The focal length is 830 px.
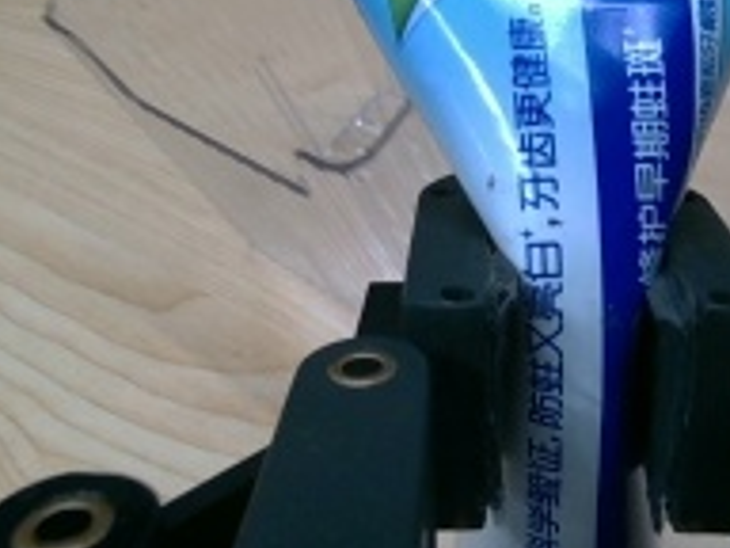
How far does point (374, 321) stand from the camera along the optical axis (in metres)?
0.09

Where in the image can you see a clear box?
(237, 43)

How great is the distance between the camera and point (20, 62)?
1.278 ft

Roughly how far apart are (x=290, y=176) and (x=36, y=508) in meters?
0.12

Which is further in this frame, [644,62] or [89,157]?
[89,157]

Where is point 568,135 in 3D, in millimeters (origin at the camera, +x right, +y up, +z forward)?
(20, 14, 79)

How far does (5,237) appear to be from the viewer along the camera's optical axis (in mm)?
333

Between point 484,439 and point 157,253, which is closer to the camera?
point 484,439

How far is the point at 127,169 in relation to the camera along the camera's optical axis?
0.33 meters

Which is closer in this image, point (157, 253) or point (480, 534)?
point (480, 534)

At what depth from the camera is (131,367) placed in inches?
11.10

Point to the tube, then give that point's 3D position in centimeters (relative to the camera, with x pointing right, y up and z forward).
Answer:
(579,100), at (2.1, 1.7, 7.8)

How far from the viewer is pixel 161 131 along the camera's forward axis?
223mm

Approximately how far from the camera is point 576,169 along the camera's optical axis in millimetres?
79

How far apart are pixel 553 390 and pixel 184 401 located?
0.20 meters

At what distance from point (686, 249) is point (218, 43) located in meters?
0.19

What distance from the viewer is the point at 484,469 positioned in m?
0.08

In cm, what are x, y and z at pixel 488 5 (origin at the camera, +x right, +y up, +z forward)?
(1.2, 2.6, 7.8)
